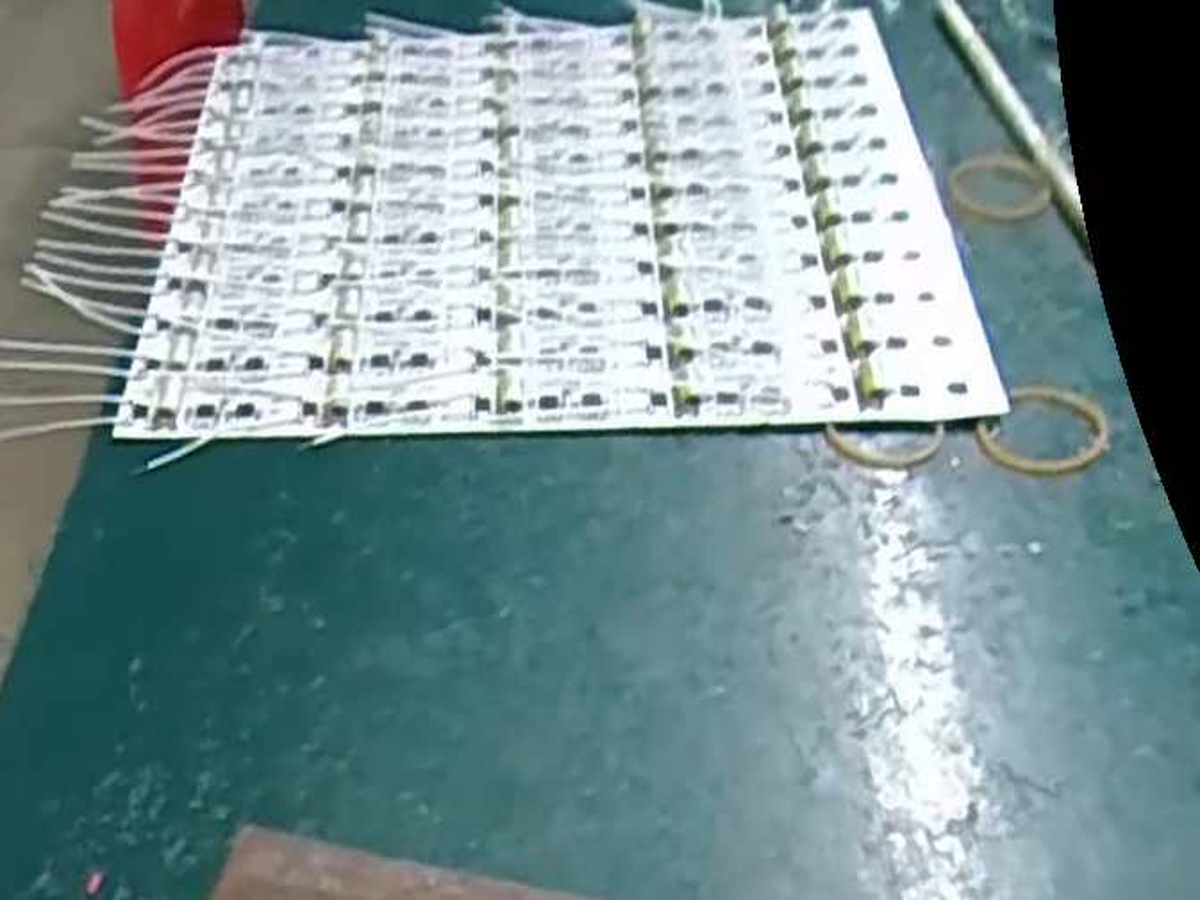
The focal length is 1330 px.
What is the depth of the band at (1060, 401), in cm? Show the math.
Edge pixels: (973, 430), (1110, 430)
Physical size: about 3.3 cm
Size in the image = 1110 - 973 = 137 px
Distance from the camera = focal length * physical size / size in the image = 1330 * 3.3 / 137 = 32.0 cm
